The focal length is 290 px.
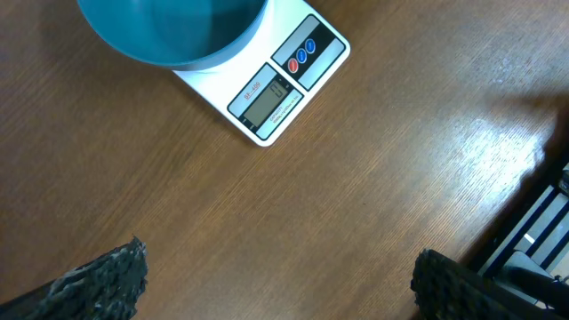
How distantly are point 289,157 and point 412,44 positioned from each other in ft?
0.649

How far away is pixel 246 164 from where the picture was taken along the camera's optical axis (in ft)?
1.085

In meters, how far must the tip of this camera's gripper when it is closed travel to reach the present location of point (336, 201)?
0.242

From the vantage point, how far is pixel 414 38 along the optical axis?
0.339 metres

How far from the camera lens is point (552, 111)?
1.101 feet

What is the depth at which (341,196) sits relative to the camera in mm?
329

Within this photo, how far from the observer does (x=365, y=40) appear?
33.8cm

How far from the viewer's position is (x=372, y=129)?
333mm

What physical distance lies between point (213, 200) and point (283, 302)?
139 mm

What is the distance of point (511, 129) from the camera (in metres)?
0.334

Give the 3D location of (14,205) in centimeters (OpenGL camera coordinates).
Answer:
(-31.0, -5.2, -32.8)

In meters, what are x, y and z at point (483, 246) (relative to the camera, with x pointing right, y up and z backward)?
(0.227, -0.099, -0.328)

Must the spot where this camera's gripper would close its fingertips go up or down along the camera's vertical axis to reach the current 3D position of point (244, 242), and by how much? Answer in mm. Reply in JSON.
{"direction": "down", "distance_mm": 58}

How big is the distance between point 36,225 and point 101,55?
0.210m

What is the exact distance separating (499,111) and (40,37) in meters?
0.547

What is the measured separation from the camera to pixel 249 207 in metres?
0.328

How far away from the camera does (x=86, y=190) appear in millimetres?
329

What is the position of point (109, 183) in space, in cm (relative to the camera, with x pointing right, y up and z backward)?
(-20.2, -2.6, -32.9)

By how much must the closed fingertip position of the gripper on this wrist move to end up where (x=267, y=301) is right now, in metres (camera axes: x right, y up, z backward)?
(-0.020, -0.125, -0.228)

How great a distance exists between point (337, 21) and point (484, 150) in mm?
228

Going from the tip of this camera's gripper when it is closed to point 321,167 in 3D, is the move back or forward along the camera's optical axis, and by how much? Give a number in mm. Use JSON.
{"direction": "forward", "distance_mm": 236}

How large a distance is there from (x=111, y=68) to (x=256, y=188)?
220 mm
